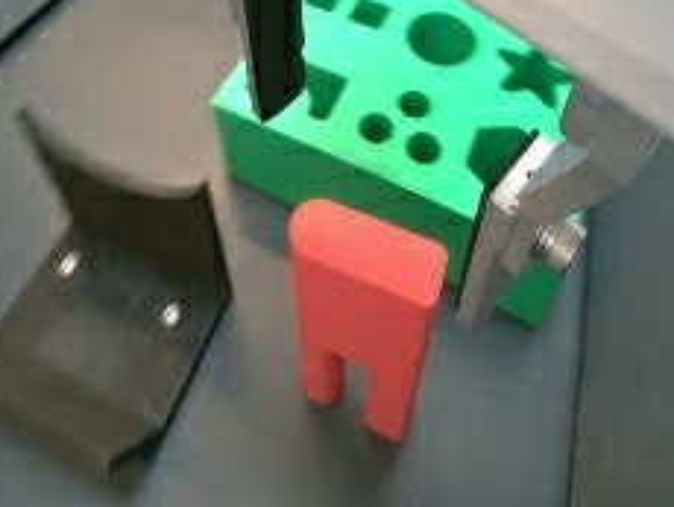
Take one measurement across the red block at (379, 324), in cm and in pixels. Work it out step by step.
Physical size ≈ 5.6 cm
Edges: (301, 306), (430, 336)
Size in the image = √((430 - 301)² + (336 - 306)²) = 132 px
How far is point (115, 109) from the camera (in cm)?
36.8
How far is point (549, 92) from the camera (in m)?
0.324
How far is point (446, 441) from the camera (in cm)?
24.7
